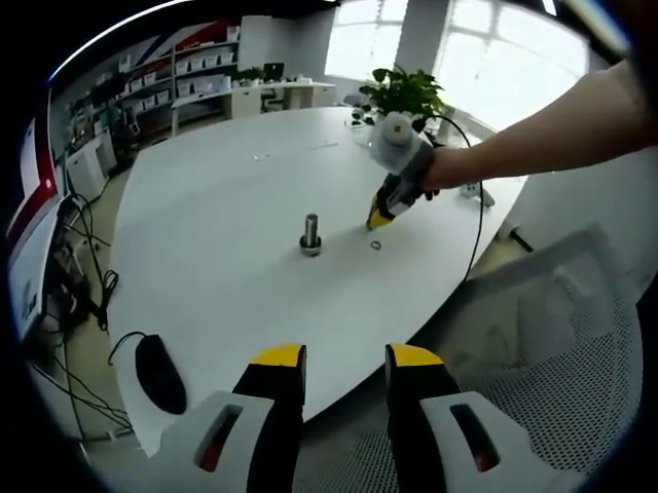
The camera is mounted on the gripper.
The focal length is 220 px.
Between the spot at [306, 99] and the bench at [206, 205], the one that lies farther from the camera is the spot at [306, 99].
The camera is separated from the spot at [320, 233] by 386 mm.
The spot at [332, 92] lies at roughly 2801 mm from the camera.
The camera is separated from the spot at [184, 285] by 273 mm.
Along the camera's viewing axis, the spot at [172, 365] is 188 mm out.
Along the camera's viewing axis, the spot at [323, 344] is 255 mm out.
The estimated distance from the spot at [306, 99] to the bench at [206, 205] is 3430 mm.
